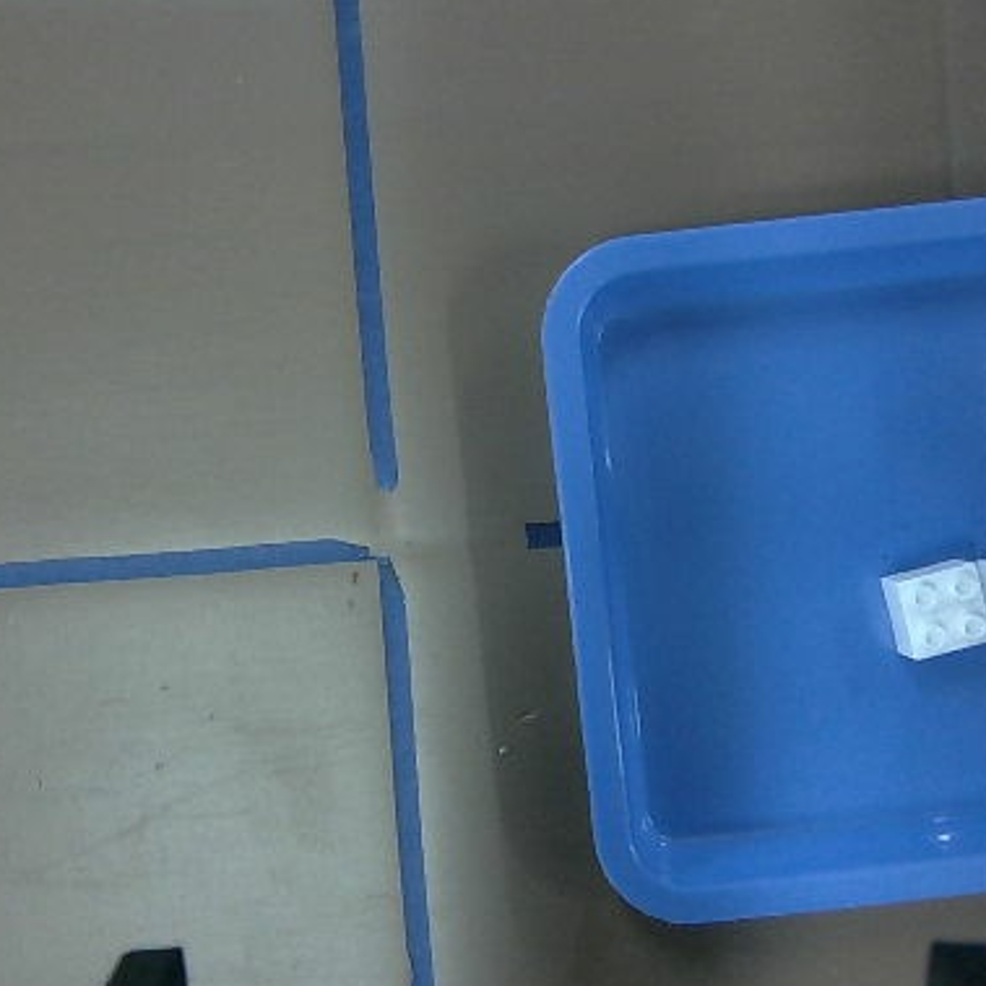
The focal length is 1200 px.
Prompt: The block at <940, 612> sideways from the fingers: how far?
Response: About 173 mm to the right, I think.

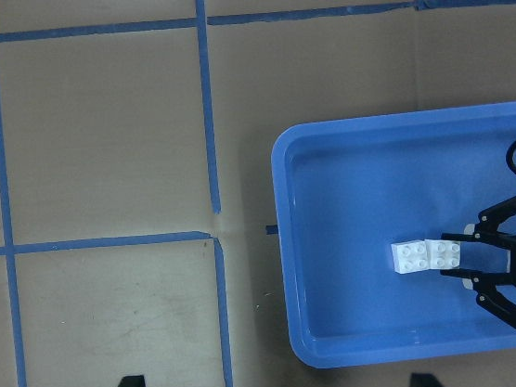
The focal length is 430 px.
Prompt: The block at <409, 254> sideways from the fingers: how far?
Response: About 167 mm to the right, I think.

